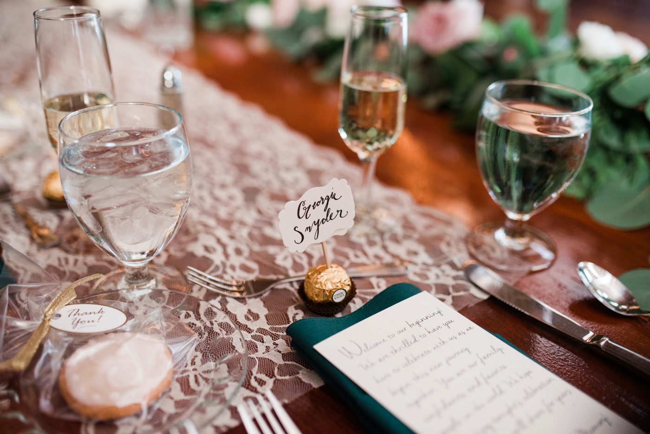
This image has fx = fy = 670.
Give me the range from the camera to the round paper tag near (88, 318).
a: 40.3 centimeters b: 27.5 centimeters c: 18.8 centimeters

a

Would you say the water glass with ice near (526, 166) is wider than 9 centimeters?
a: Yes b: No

b

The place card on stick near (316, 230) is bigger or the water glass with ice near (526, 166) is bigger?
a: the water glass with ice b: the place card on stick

a

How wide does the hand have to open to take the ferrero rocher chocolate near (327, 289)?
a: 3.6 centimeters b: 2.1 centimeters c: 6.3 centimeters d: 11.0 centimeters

a

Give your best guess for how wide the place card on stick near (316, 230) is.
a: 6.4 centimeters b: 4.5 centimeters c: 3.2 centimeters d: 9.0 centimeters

b

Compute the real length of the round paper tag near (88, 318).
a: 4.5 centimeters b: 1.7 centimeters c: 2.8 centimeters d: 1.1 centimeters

a

